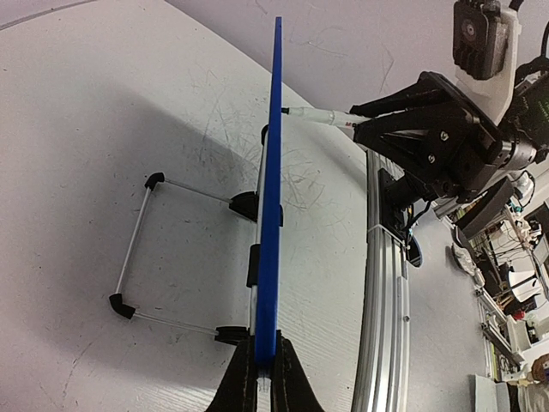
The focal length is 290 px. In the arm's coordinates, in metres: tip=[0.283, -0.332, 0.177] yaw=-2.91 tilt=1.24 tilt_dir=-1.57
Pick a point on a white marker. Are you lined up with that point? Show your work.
White marker: pixel (332, 118)
Going straight down, the gripper lands at: (154, 377)
Error right in the image ≈ 0.032 m
Error up in the image ≈ 0.135 m
Image right, in the arm's axes = (cos(yaw), sin(yaw)) = (cos(-2.91), sin(-2.91)) = (-0.973, -0.230)
Image up, in the arm's axes = (-sin(yaw), cos(yaw)) = (0.230, -0.973)
Move = error right × image right + error up × image up = 0.032 × (-0.973, -0.230) + 0.135 × (0.230, -0.973) = (0.000, -0.139) m
Goal = tip + move = (0.283, -0.332) + (0.000, -0.139) = (0.283, -0.471) m
Length of the move = √(0.000² + (-0.139)²) = 0.139 m
Lined up (within 0.02 m)? 0.139 ≥ 0.02, so no
